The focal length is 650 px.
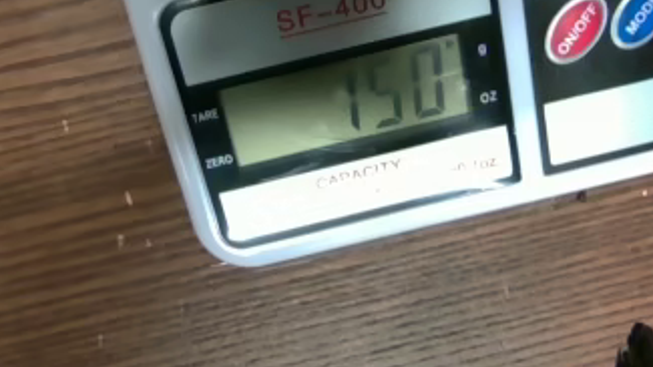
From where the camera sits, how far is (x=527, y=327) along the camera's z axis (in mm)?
175

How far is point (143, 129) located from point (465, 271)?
88 millimetres

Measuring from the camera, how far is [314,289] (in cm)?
16.8

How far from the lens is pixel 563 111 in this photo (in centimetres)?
14.4

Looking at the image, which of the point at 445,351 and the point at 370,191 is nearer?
the point at 370,191

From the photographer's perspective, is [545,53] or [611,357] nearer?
[545,53]

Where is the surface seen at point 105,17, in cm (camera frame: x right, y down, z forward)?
(-5.1, -3.9, 14.8)

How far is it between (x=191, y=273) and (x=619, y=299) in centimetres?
11.2

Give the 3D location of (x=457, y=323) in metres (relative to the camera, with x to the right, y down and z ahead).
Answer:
(0.034, 0.036, 0.173)

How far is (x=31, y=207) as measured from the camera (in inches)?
6.21

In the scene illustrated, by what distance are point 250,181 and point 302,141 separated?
0.015 metres

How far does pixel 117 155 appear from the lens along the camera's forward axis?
0.513ft

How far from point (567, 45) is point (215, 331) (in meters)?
0.109

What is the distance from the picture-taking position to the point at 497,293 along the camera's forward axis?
17.2 cm

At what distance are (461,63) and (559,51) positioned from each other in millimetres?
21

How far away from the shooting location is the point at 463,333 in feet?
0.572

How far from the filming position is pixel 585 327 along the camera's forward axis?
17.6cm

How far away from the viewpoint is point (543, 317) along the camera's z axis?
175mm

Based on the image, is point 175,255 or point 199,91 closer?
point 199,91

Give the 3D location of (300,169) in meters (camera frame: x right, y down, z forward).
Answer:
(-0.006, -0.003, 0.144)

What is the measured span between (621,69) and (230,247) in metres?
0.095
